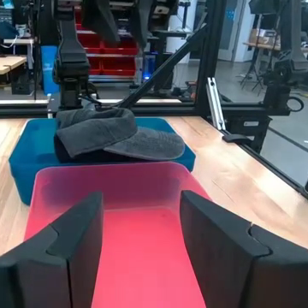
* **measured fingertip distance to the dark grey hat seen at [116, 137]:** 28 cm
